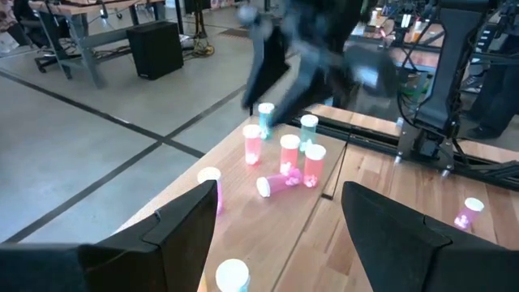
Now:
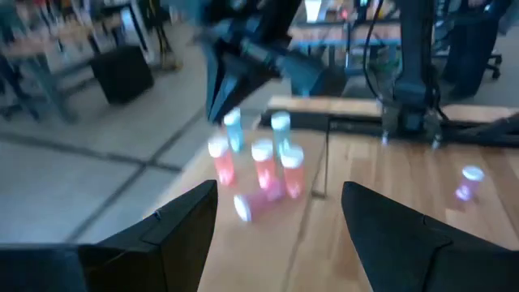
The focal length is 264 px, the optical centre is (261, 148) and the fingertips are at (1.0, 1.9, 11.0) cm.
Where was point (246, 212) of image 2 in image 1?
[266, 190]
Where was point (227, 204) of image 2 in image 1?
[250, 182]
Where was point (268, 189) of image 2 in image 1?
[287, 176]
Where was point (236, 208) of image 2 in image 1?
[257, 186]
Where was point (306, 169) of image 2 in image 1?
[324, 167]
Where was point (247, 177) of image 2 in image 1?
[268, 164]
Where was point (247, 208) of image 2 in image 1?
[267, 188]
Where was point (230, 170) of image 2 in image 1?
[257, 153]
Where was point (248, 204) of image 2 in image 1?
[268, 185]
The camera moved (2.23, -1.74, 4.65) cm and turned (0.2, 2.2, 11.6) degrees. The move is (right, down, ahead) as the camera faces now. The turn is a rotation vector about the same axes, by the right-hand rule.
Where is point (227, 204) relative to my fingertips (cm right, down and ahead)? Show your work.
Match in image 1: (250, 182)
Lens distortion: small
With the camera's turn undone = (250, 182) rotated by (-0.2, -2.2, -11.6) degrees = (247, 186)
Disparity in x = 247 - 227 = 20 px
Pixels from centre = 247 - 261 = -14 px
Depth = (focal length × move right - pixels from centre × move ahead) / disparity = (264 × 2.23 - (-14) × 4.65) / 20 = (588.72 - (-65.1)) / 20 = 653.82 / 20 = 32.7 cm
Right of the camera = (x - centre x) × depth / focal length = (227 - 261) × 32.7 / 264 = -4.2 cm
Down from the camera = (y - centre y) × depth / focal length = (204 - 148) × 32.7 / 264 = 6.9 cm
From the fingertips = (right, down, depth) - fingertips = (-4.2, 6.9, 32.7) - (1.0, 1.9, 11.0) = (-5.2, 5.0, 21.7) cm
Between the fingers? no
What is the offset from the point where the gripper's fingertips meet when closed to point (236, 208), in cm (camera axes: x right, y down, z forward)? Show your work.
Match in image 1: (257, 186)
Lens distortion: small
With the camera's turn undone = (257, 186) rotated by (-0.2, -2.2, -11.6) degrees = (255, 188)
Disparity in y = 188 - 208 = -20 px
Pixels from centre = 188 - 148 = 40 px
Depth = (focal length × move down - pixels from centre × move ahead) / disparity = (264 × (-1.74) - 40 × 4.65) / (-20) = (-459.36 - 186) / (-20) = -645.36 / (-20) = 32.3 cm
Right of the camera = (x - centre x) × depth / focal length = (236 - 261) × 32.3 / 264 = -3.1 cm
Down from the camera = (y - centre y) × depth / focal length = (208 - 148) × 32.3 / 264 = 7.3 cm
From the fingertips = (right, down, depth) - fingertips = (-3.1, 7.3, 32.3) - (1.0, 1.9, 11.0) = (-4.1, 5.4, 21.3) cm
Between the fingers? no
